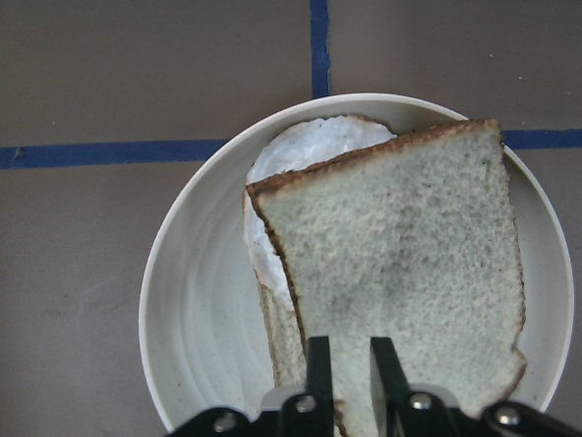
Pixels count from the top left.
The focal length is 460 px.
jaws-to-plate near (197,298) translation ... 2.6 in left, 0.3 in up, 2.0 in forward
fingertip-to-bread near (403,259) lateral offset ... 0.9 in right
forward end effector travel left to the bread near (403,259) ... 1.1 in
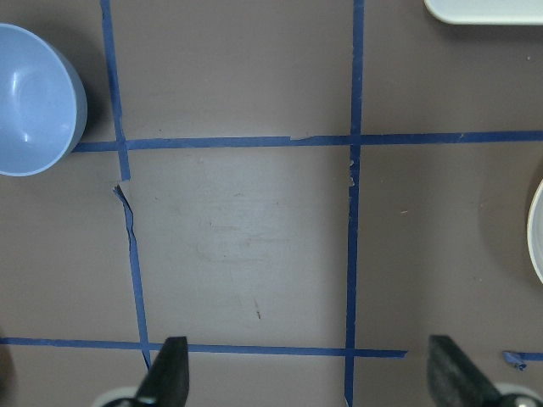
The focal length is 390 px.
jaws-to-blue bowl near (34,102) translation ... 10.1 in left, 5.3 in up, 10.0 in forward
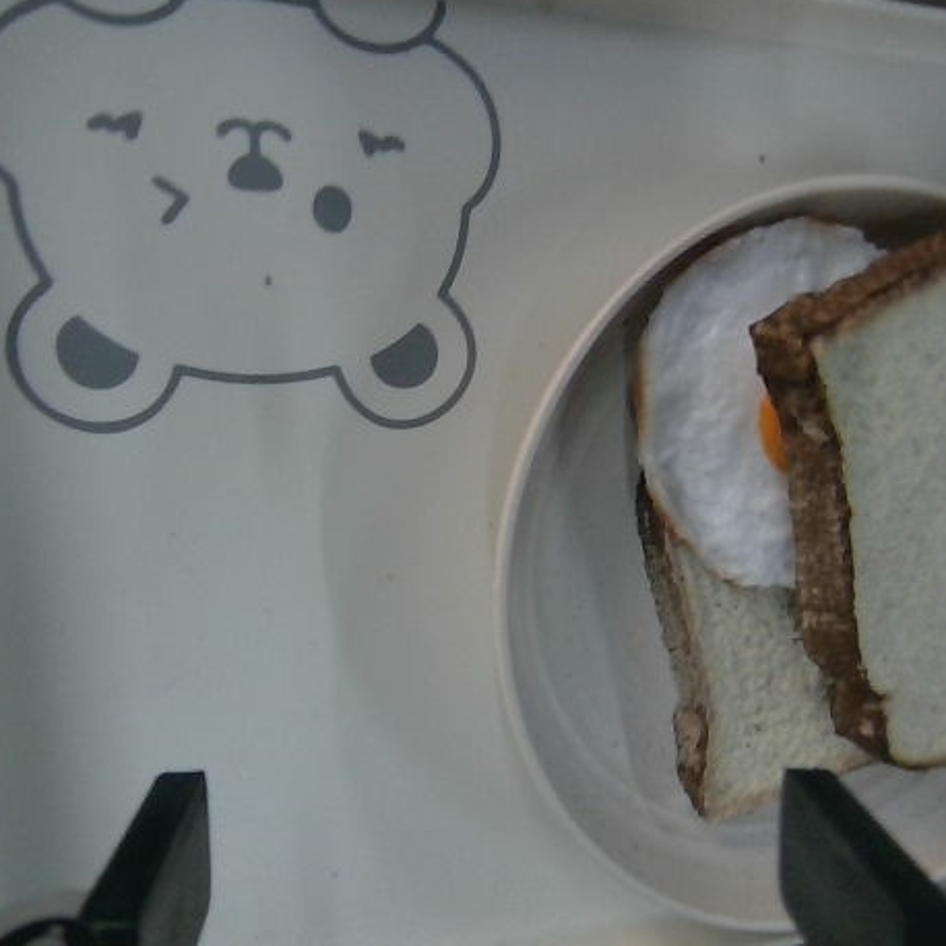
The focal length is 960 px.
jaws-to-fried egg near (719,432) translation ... 2.3 in right, 2.2 in up, 2.8 in forward
